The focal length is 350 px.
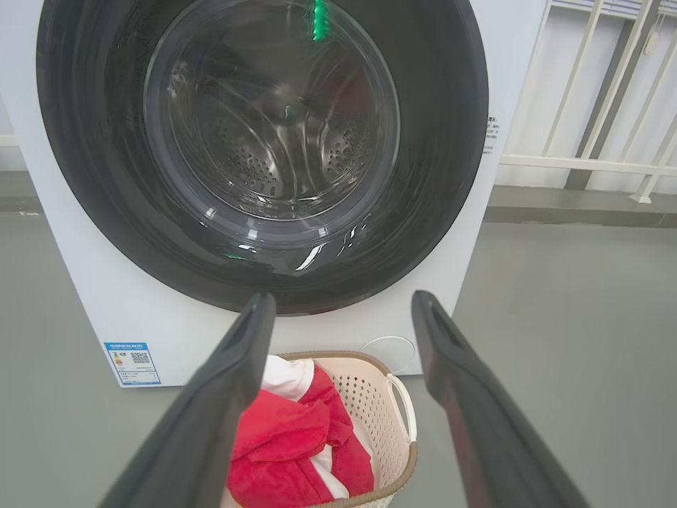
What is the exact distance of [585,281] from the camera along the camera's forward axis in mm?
1090

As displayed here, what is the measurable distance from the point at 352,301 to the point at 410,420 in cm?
18.4

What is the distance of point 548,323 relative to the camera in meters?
0.902

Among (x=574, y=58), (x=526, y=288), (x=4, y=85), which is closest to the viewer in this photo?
(x=4, y=85)

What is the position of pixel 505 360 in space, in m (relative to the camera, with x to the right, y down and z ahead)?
(0.386, 0.248, 0.776)

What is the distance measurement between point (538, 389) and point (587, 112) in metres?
1.380

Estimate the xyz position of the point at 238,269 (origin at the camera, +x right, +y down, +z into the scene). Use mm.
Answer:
(-142, 24, 489)

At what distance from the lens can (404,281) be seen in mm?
570

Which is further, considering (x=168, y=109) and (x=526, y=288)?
(x=526, y=288)

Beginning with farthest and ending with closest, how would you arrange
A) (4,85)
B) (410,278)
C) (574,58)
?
(574,58) > (410,278) > (4,85)

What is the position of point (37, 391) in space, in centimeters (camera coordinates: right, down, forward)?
(-58.4, 26.7, 63.8)

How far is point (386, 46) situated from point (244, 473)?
1.826 ft

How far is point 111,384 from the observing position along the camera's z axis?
0.662 meters

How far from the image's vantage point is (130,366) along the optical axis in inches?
23.66

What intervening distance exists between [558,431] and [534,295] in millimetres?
470

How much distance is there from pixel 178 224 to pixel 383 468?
463 millimetres

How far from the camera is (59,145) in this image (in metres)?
0.377

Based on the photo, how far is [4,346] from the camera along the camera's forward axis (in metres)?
0.726

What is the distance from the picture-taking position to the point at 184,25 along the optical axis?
38.2 cm

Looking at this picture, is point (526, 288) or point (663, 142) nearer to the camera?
point (526, 288)

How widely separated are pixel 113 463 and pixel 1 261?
859 millimetres

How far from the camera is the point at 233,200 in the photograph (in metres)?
0.518
